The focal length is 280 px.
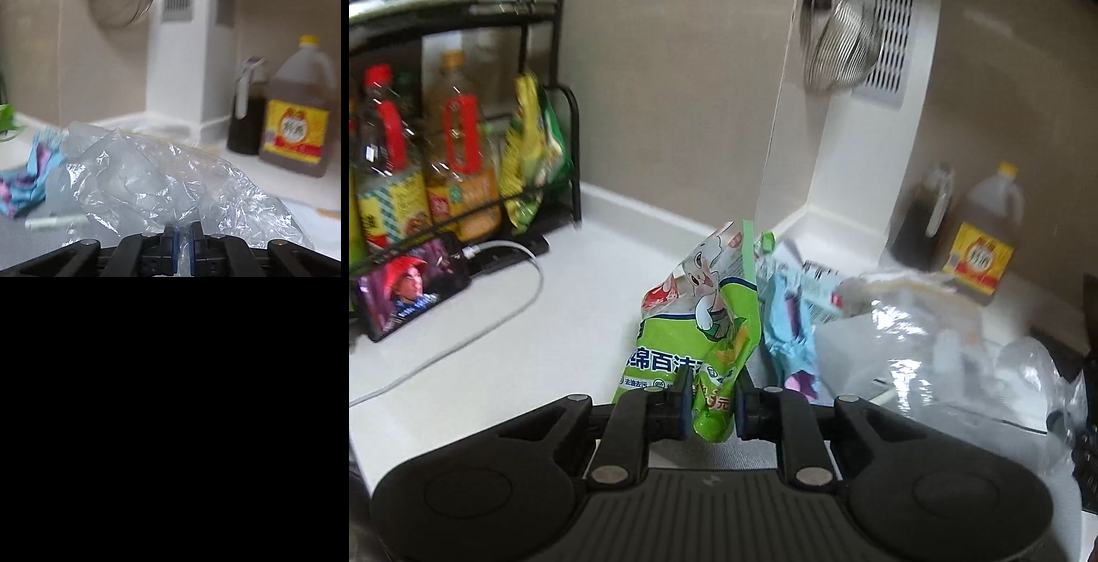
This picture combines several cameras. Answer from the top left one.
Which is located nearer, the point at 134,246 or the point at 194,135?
the point at 134,246

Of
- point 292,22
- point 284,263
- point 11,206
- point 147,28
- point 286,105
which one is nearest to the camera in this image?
point 284,263

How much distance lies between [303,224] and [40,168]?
0.36 m

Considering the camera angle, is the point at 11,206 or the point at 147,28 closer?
the point at 11,206

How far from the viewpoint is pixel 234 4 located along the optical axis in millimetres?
562

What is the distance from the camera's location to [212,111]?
0.58 m

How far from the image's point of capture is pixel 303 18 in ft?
1.66

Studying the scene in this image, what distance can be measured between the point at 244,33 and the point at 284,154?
0.980 ft

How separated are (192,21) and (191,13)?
1.6 centimetres

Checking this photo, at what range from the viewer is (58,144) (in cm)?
42.3

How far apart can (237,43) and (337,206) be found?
1.367ft

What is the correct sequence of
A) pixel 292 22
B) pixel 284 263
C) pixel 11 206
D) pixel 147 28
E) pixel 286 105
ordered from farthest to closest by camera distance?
pixel 147 28
pixel 292 22
pixel 286 105
pixel 11 206
pixel 284 263

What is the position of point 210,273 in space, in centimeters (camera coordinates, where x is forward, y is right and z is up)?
(8.6, 1.3, -4.6)

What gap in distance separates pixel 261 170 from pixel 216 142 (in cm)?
14.5

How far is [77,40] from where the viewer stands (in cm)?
46.4

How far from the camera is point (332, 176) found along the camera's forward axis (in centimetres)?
46.5

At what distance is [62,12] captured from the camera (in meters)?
0.42

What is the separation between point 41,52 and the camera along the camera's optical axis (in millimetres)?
481

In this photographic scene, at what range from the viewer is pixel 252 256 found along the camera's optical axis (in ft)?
0.26

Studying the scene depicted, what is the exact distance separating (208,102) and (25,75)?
0.40 metres

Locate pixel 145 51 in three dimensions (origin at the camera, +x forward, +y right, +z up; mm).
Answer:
(597, -57, 192)

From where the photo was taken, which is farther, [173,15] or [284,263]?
[173,15]

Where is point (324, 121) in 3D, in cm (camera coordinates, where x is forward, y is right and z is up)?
(42.5, 26.3, 3.3)
